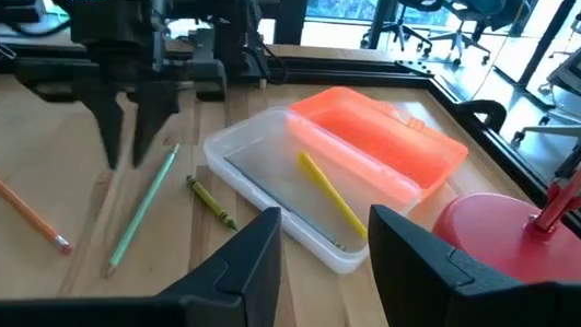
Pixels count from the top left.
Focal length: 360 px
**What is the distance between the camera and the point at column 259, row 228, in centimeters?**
8.8 cm

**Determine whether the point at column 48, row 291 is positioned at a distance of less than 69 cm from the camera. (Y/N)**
Y

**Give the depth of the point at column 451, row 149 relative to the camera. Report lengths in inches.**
18.5 in

